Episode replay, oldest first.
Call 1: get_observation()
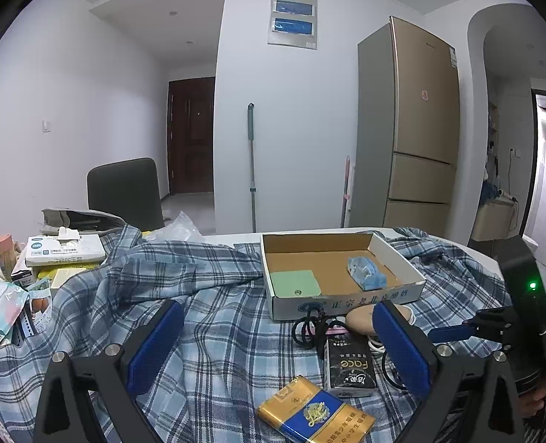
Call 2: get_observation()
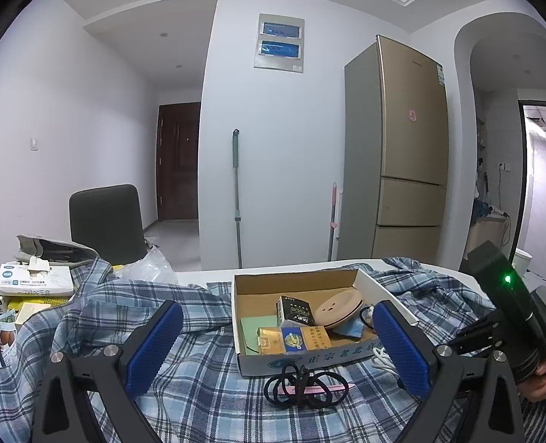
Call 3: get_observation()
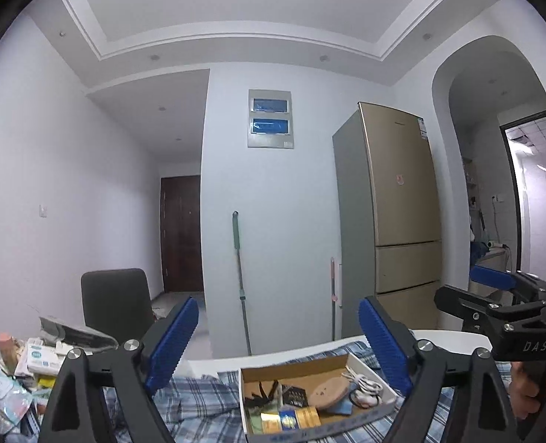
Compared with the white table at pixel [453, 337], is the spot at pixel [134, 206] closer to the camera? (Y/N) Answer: N
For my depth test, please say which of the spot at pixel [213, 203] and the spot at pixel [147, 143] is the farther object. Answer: The spot at pixel [147, 143]
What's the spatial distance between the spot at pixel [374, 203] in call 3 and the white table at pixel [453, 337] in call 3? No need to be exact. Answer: 78 cm
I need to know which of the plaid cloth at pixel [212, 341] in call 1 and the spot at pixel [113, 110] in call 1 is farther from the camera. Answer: The spot at pixel [113, 110] in call 1
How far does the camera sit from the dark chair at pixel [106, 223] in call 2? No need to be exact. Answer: 78 cm
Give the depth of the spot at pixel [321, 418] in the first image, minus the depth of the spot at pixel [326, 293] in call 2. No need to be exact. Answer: -26 cm
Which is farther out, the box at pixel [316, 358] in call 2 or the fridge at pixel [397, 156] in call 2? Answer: The fridge
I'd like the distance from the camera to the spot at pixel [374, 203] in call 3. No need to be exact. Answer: 108 cm
